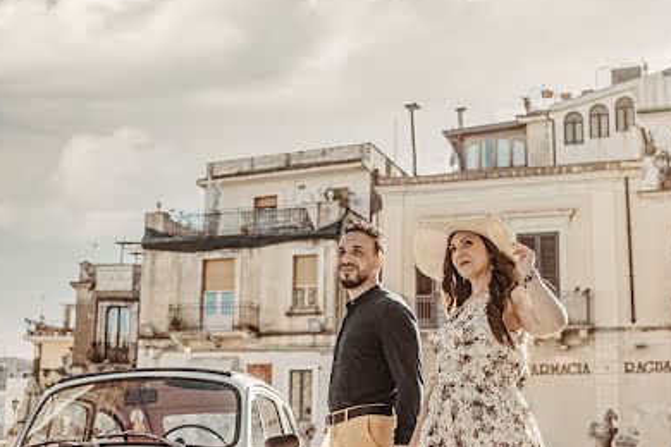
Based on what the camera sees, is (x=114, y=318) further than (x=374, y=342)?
Yes

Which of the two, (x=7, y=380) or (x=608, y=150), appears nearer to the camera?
(x=608, y=150)

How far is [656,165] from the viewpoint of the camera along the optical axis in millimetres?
29470

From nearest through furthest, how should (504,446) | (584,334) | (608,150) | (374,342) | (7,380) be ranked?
(504,446) < (374,342) < (584,334) < (608,150) < (7,380)

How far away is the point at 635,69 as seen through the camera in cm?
3707

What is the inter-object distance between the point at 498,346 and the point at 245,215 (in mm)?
30439

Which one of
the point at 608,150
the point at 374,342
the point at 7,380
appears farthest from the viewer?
the point at 7,380

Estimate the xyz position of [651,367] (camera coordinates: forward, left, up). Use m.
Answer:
(27.62, -8.44, -3.89)

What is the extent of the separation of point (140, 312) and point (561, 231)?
14.0 meters

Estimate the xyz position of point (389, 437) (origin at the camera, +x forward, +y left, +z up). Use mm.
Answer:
(4294, -231, -915)

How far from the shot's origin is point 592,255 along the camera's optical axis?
2910 centimetres

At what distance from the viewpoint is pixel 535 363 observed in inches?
1135

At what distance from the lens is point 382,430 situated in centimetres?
428

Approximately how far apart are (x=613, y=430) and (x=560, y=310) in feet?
45.5

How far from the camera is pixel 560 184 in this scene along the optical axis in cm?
2976

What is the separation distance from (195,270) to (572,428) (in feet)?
43.2

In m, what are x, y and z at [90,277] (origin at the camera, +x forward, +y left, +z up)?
(38.83, 9.51, -2.10)

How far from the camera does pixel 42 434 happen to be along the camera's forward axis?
4987 millimetres

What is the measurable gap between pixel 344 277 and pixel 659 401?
970 inches

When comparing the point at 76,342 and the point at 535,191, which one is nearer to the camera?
the point at 535,191

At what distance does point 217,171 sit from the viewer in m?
36.1

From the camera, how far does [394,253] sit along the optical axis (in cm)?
3102

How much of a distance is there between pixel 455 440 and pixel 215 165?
109 ft
